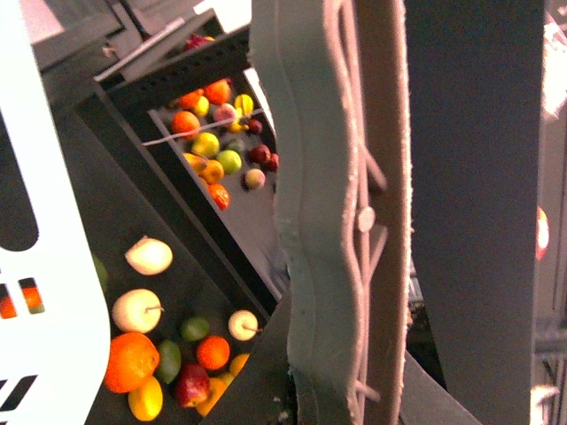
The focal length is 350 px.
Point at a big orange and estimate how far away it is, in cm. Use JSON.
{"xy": [183, 123], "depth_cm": 99.0}
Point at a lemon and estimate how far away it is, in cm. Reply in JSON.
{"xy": [146, 398], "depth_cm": 63.3}
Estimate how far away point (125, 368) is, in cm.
58.6
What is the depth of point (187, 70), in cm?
63.9
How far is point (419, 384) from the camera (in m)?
0.067
